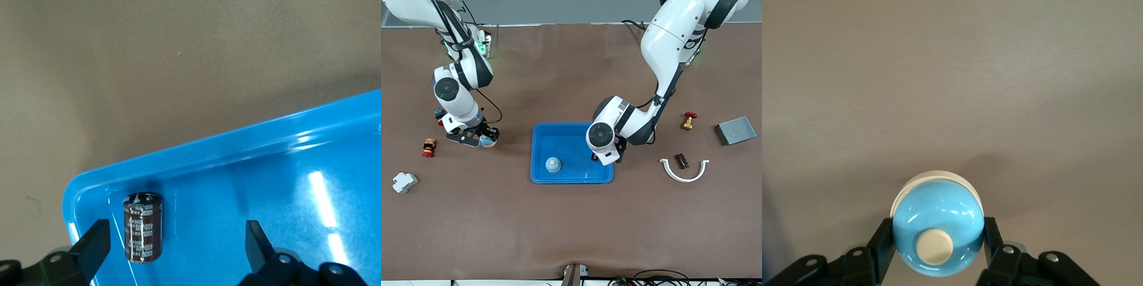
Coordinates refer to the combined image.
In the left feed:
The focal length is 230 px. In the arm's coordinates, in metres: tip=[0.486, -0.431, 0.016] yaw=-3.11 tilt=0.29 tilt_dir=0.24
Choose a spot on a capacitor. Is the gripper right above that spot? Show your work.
Capacitor: pixel (142, 226)
Spot straight below the gripper: (187, 218)
Offset right in the picture ≈ -0.025 m
Offset up in the picture ≈ 0.004 m
Picture right, in the arm's axes = (cos(yaw), sin(yaw)) = (cos(-3.11), sin(-3.11)) = (-1.000, -0.032)
Picture up, in the arm's axes = (-sin(yaw), cos(yaw)) = (0.032, -1.000)
Move = offset right × picture right + offset up × picture up = -0.025 × (-1.000, -0.032) + 0.004 × (0.032, -1.000) = (0.025, -0.003) m
New position = tip + move = (0.486, -0.431) + (0.025, -0.003) = (0.511, -0.434) m
Distance to move = √(0.025² + (-0.003)²) = 0.025 m
Lined up (within 0.02 m)? 0.025 ≥ 0.02, so no
